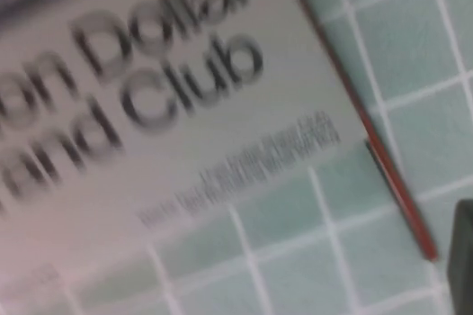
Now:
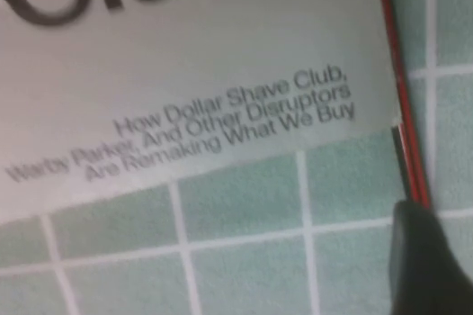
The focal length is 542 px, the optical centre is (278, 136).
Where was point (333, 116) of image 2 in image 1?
[327, 141]
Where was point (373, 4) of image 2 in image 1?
[332, 72]
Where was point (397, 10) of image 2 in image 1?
[349, 74]
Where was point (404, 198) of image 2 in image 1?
[389, 192]
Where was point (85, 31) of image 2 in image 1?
[176, 124]
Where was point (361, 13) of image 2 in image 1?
[326, 78]
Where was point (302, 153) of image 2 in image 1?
[314, 176]
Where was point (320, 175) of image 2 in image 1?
[330, 189]
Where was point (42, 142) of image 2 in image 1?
[159, 196]
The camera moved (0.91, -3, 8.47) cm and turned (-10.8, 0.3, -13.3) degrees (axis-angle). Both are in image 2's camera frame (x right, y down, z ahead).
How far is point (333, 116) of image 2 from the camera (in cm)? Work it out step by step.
In image 1: (327, 141)
Lens distortion: small
Corrected for the turn = (327, 141) rotated by (10.8, -0.3, 13.3) degrees = (334, 50)
Disparity in y = 50 − 116 = -66 px
Pixels from centre = 50 − 136 = -86 px
Depth = (focal length × move down − pixels from centre × move ahead) ÷ disparity = (542 × (-3) − (-86) × 8.47) ÷ (-66) = (-1626 − (-728.42)) ÷ (-66) = -897.58 ÷ (-66) = 13.6 cm
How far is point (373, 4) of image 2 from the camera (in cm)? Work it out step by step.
In image 1: (332, 72)
Lens distortion: small
Corrected for the turn = (332, 72) rotated by (10.8, -0.3, 13.3) degrees = (357, -20)
Disparity in y = -20 − 4 = -24 px
Pixels from centre = -20 − 136 = -156 px
Depth = (focal length × move down − pixels from centre × move ahead) ÷ disparity = (542 × (-3) − (-156) × 8.47) ÷ (-24) = (-1626 − (-1321.32)) ÷ (-24) = -304.68 ÷ (-24) = 12.7 cm
